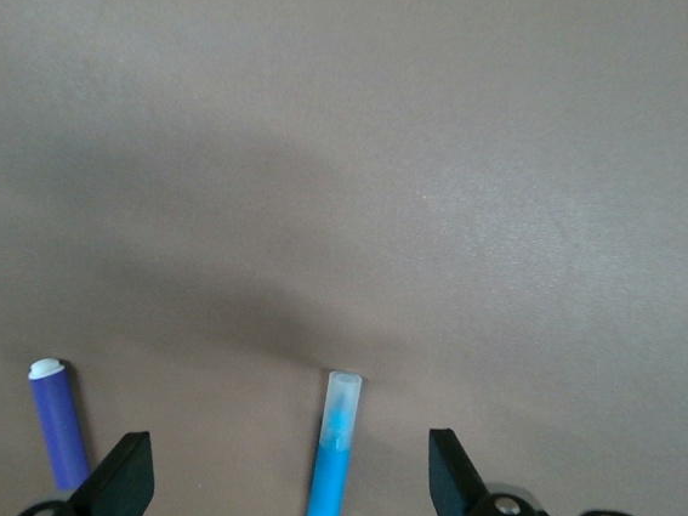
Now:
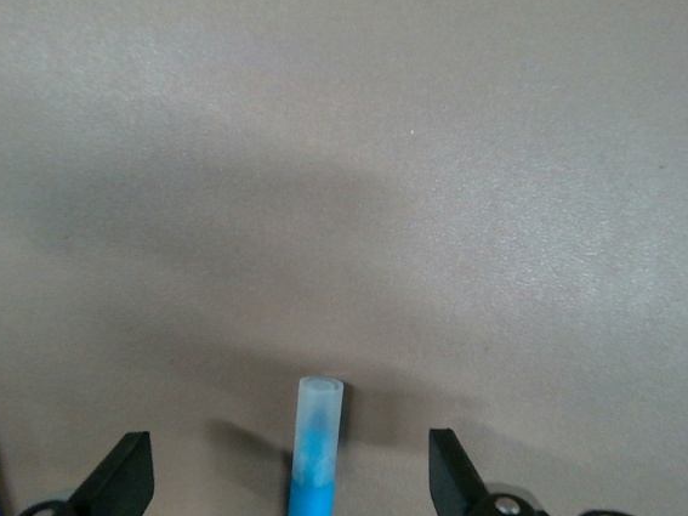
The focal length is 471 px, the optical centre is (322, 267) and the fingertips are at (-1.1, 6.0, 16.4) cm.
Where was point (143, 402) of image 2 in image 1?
[203, 378]
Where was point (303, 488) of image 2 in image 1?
[328, 452]
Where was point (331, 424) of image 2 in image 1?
[352, 405]
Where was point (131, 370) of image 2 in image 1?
[191, 350]
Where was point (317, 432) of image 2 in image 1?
[340, 412]
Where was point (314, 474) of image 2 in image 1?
[337, 442]
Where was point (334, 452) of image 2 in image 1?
[352, 426]
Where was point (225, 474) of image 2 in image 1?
[269, 429]
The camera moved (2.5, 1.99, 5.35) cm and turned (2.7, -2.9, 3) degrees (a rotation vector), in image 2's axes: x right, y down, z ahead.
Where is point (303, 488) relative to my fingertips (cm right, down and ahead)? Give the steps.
Match in image 1: (328, 452)
Lens distortion: small
With the camera's turn undone = (328, 452) rotated by (-2.7, 2.9, -3) degrees = (363, 477)
Disparity in x = 363 - 303 = 60 px
Pixels from centre = 363 - 322 = 41 px
Depth = (focal length * move right - pixels from centre * move ahead) / disparity = (471 * 2.5 - 41 * 5.35) / 60 = (1177.5 - 219.35) / 60 = 958.15 / 60 = 16.0 cm
Right of the camera = (x - centre x) * depth / focal length = (303 - 322) * 16.0 / 471 = -0.6 cm
Down from the camera = (y - centre y) * depth / focal length = (488 - 267) * 16.0 / 471 = 7.5 cm
From the fingertips = (right, down, depth) - fingertips = (-0.6, 7.5, 16.0) - (-1.1, 6.0, 16.4) = (0.5, 1.5, -0.4) cm
Between the fingers? maybe
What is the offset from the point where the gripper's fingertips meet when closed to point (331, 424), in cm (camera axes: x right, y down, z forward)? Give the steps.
Match in image 1: (352, 405)
Lens distortion: small
With the camera's turn undone = (352, 405) rotated by (-2.7, 2.9, -3) degrees = (385, 428)
Disparity in x = 385 - 331 = 54 px
Pixels from centre = 385 - 322 = 63 px
Depth = (focal length * move right - pixels from centre * move ahead) / disparity = (471 * 2.5 - 63 * 5.35) / 54 = (1177.5 - 337.05) / 54 = 840.45 / 54 = 15.6 cm
Right of the camera = (x - centre x) * depth / focal length = (331 - 322) * 15.6 / 471 = 0.3 cm
Down from the camera = (y - centre y) * depth / focal length = (424 - 267) * 15.6 / 471 = 5.2 cm
From the fingertips = (right, down, depth) - fingertips = (0.3, 5.2, 15.6) - (-1.1, 6.0, 16.4) = (1.4, -0.8, -0.8) cm
Between the fingers? yes
